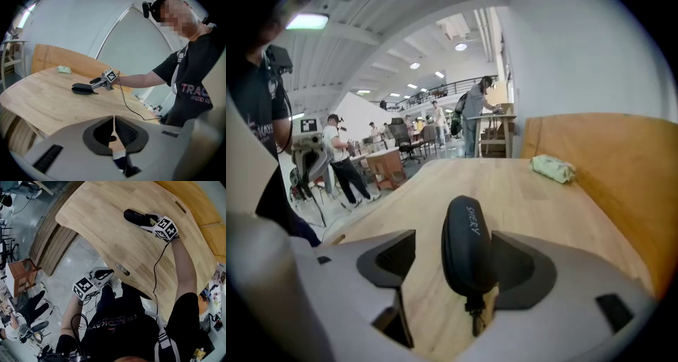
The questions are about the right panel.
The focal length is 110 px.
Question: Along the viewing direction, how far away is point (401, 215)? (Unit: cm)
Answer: 27.6 cm.

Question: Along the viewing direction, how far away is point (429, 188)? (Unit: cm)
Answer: 39.7 cm.

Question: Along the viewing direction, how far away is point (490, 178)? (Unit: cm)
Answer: 39.7 cm.

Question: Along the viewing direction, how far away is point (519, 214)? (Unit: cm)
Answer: 22.4 cm.

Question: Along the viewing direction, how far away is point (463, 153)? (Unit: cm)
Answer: 255.7 cm.

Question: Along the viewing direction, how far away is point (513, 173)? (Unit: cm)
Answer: 40.6 cm.

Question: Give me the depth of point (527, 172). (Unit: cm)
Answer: 39.8 cm.

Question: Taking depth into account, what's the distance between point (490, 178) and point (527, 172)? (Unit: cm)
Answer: 17.1 cm.

